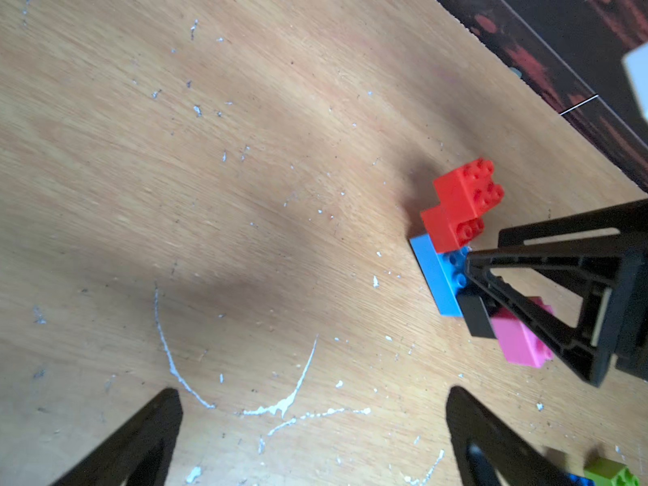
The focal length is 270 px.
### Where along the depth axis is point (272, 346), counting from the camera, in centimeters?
About 16.2 cm.

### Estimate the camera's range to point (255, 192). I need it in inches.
It's about 7.1 in away.

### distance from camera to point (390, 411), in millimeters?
Point (390, 411) sits about 188 mm away.

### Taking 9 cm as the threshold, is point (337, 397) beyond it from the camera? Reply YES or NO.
YES

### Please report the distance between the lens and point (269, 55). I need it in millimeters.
The camera is 213 mm from point (269, 55).

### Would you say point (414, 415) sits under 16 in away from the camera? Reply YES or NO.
YES

